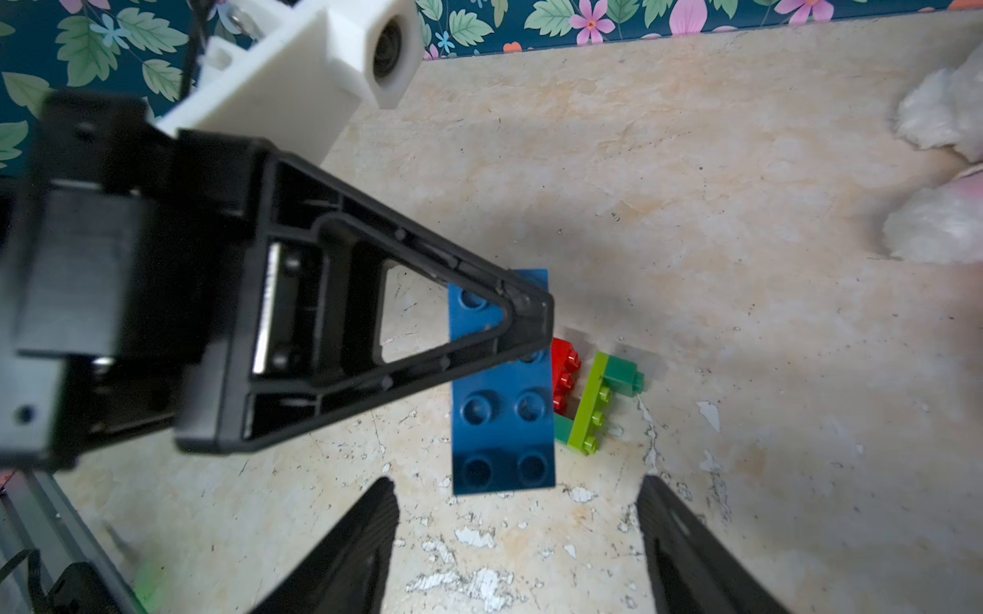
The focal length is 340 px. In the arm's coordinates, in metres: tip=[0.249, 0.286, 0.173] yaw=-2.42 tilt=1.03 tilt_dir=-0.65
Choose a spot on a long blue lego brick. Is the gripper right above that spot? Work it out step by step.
Long blue lego brick: pixel (503, 419)
Going straight down, the gripper lands at: (521, 498)
Offset right in the image ≈ -0.004 m
Offset up in the image ≈ 0.021 m
Image right, in the arm's axes = (cos(yaw), sin(yaw)) = (cos(-2.42), sin(-2.42)) = (-0.751, -0.661)
Image up, in the arm's axes = (-sin(yaw), cos(yaw)) = (0.661, -0.751)
Move = offset right × image right + offset up × image up = -0.004 × (-0.751, -0.661) + 0.021 × (0.661, -0.751) = (0.017, -0.013) m
New position = tip + move = (0.249, 0.286) + (0.017, -0.013) = (0.266, 0.273) m
Distance to move = √(0.017² + (-0.013)²) = 0.021 m
Lined up (within 0.02 m)? 0.021 ≥ 0.02, so no
